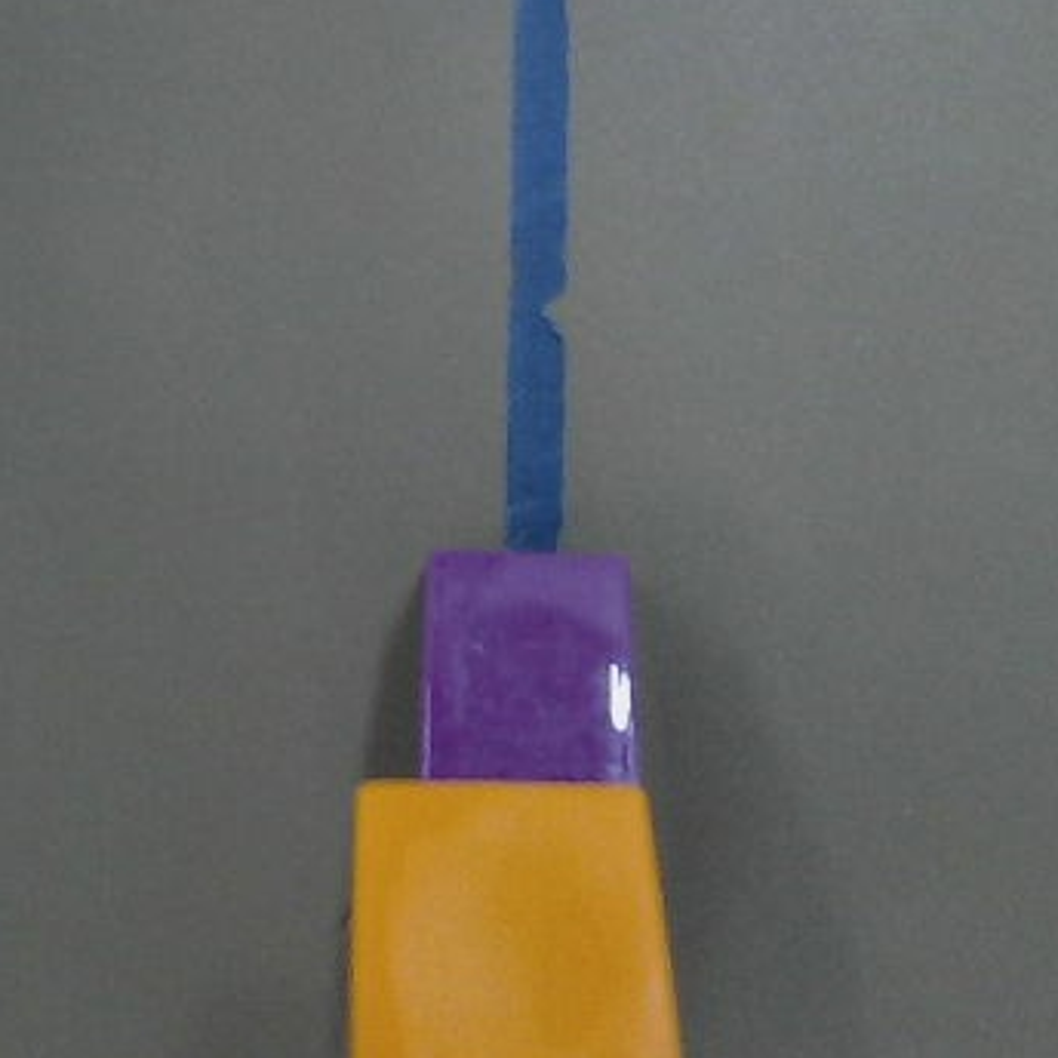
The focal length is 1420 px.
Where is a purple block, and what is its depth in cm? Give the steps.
Position in the image: (533, 668)
Opposite edges: (419, 667), (632, 667)
Size in the image = 632 - 419 = 213 px
Real size ≈ 3.0 cm
Distance from the camera = focal length * real size / size in the image = 1420 * 3.0 / 213 = 20.0 cm
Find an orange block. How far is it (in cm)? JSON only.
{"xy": [509, 967], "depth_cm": 14.9}
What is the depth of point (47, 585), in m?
0.238
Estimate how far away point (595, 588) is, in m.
0.207
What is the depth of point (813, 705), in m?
0.231
